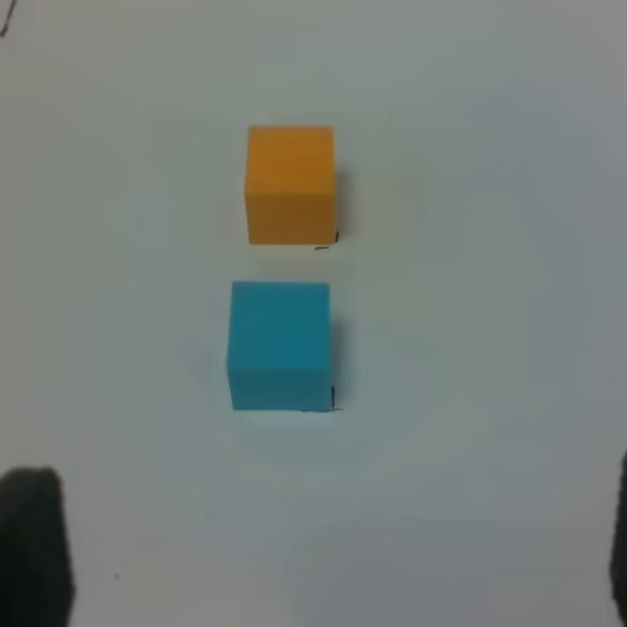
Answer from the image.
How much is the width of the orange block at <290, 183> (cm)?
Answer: Roughly 4.1 cm.
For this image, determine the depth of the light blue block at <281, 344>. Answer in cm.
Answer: Roughly 36.8 cm.
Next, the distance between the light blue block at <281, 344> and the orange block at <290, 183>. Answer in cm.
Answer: Roughly 8.3 cm.
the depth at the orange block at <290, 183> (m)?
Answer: Roughly 0.414 m.
